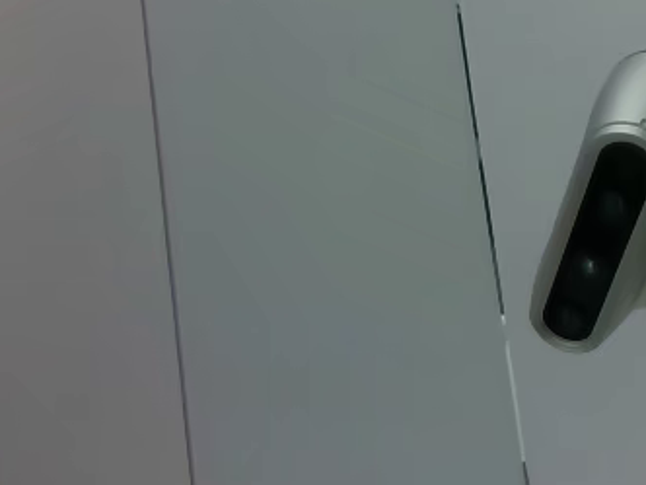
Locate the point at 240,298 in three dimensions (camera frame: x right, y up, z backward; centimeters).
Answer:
(-4.8, -3.3, -69.4)

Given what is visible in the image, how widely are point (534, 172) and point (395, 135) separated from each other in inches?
3.43

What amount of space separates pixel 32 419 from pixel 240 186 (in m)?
0.207

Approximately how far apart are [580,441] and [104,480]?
255 mm

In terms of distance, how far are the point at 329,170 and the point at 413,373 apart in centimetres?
12.7

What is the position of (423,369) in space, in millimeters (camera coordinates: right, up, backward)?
(58, -73, -688)

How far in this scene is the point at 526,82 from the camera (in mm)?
643

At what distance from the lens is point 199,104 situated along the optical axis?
69.6cm

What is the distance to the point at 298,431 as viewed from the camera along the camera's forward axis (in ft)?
2.290

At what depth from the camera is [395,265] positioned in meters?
0.688

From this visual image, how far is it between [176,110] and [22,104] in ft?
0.449

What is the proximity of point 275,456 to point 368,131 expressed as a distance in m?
0.197

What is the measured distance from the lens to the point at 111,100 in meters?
0.623

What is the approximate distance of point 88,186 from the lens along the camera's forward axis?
60.1cm

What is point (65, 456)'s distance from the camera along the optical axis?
1.856ft

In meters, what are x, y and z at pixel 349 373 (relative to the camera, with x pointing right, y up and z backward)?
(0.015, -0.076, -0.696)

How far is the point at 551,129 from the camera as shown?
63.5 centimetres

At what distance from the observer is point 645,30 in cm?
61.6
